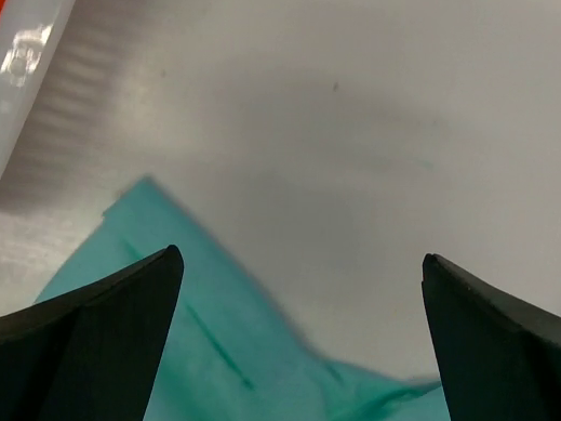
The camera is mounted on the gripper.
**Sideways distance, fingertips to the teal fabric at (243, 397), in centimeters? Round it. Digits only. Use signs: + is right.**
-5

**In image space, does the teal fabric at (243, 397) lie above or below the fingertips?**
below

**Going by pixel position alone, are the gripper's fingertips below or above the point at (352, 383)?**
above

